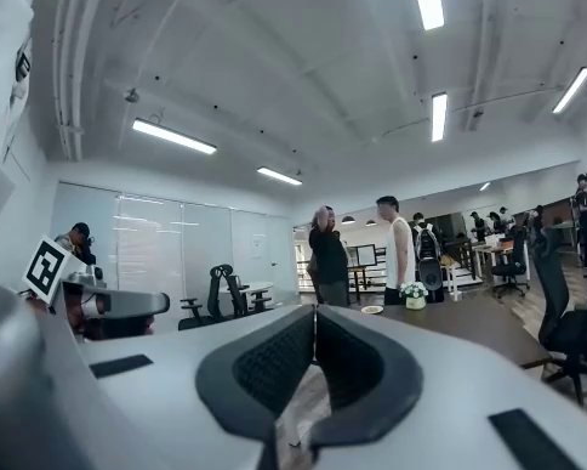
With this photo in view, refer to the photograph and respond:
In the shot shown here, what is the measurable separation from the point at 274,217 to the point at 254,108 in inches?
122.64

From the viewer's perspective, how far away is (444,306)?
0.942 meters

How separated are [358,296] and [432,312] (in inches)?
128.11

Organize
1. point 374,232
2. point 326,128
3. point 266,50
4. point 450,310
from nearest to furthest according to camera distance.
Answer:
point 450,310
point 266,50
point 326,128
point 374,232

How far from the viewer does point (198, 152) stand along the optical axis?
3.813m

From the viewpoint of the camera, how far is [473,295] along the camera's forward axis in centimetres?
246.5

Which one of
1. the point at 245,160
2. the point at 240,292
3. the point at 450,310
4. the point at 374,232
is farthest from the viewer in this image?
the point at 374,232

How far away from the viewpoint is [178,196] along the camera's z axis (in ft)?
11.495

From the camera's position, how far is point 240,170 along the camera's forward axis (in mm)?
4696

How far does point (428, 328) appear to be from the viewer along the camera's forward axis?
0.767 m

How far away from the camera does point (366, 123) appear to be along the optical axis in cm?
338.1

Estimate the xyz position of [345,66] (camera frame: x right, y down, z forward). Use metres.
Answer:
(0.711, -2.549, 2.051)

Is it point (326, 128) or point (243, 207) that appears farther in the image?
point (243, 207)

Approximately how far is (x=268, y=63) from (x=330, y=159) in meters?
3.395

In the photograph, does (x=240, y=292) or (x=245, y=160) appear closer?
(x=240, y=292)

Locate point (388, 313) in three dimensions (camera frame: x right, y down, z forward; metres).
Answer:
(0.634, 0.554, 1.113)

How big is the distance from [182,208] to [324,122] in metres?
3.445

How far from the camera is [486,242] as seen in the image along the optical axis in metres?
2.901

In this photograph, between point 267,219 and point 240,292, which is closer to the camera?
point 240,292

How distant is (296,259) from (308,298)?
128.4 cm

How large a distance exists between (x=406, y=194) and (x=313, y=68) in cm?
342.0

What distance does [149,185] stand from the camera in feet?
10.050

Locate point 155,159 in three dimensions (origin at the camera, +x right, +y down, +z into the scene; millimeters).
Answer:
(-2816, -1433, 3137)
